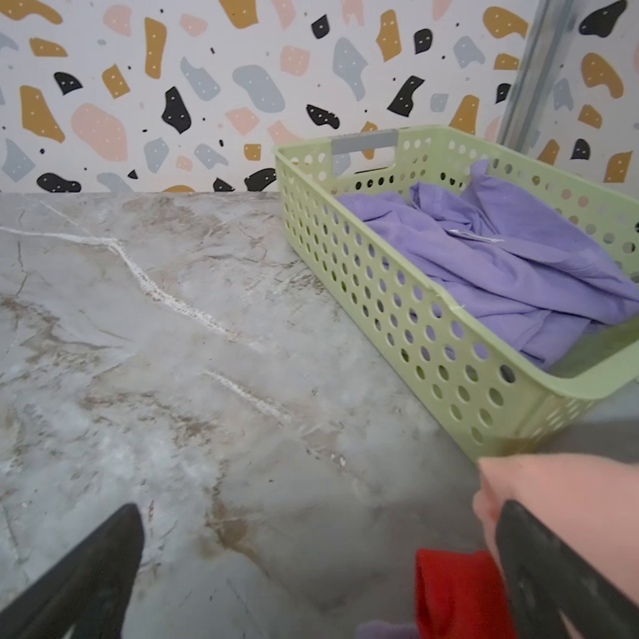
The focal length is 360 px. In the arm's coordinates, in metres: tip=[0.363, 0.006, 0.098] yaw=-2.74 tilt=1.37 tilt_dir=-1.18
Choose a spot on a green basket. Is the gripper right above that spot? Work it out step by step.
Green basket: at (500, 404)
Spot straight below the gripper: (310, 620)
Gap right in the image ≈ 0.085 m
Gap up in the image ≈ 0.062 m
Image right, in the arm's axes = (cos(yaw), sin(yaw)) = (cos(-2.74), sin(-2.74)) = (-0.920, -0.391)
Image up, in the arm's axes = (-sin(yaw), cos(yaw)) = (0.391, -0.920)
Move = gap right × image right + gap up × image up = 0.085 × (-0.920, -0.391) + 0.062 × (0.391, -0.920) = (-0.054, -0.090) m
Goal = tip + move = (0.363, 0.006) + (-0.054, -0.090) = (0.309, -0.084) m
Length of the move = √((-0.054)² + (-0.090)²) = 0.105 m
Lined up (within 0.02 m)? 0.105 ≥ 0.02, so no
